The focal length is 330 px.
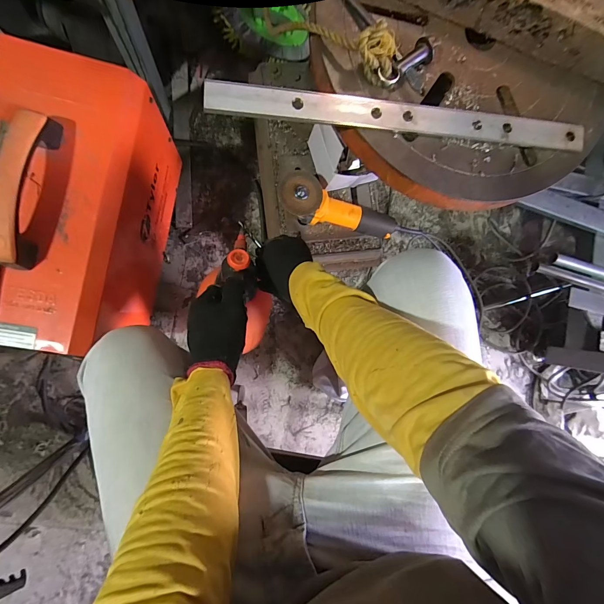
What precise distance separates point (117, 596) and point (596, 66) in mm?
616

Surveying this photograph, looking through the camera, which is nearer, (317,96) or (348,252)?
(317,96)

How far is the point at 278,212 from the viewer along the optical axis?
2.549ft

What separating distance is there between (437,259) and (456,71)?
0.183m

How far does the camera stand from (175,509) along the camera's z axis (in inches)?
11.40

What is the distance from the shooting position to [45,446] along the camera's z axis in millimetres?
771

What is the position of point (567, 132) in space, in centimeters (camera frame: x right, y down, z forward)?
(25.8, -16.5, 31.9)

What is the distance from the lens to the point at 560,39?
0.963ft

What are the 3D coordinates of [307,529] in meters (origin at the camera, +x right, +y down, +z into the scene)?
(0.006, 0.235, 0.339)

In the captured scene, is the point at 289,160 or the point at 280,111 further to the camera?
the point at 289,160

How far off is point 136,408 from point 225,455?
12.4cm

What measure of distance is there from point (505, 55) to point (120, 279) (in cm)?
59.4

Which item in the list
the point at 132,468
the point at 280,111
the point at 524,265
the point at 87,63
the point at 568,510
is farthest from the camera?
the point at 524,265

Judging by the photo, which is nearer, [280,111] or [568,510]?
[568,510]

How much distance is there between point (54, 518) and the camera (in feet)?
2.526

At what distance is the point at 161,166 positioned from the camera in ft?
2.072

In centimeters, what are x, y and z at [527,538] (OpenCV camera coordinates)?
(12.8, 13.4, 18.6)

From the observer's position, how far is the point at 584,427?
1009 mm

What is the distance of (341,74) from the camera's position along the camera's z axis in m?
0.283

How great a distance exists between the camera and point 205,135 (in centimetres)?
84.5

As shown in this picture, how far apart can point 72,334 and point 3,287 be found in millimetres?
106

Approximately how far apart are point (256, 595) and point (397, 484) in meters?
0.172

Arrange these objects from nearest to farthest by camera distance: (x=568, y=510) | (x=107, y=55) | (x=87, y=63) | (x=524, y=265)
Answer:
(x=568, y=510), (x=87, y=63), (x=107, y=55), (x=524, y=265)
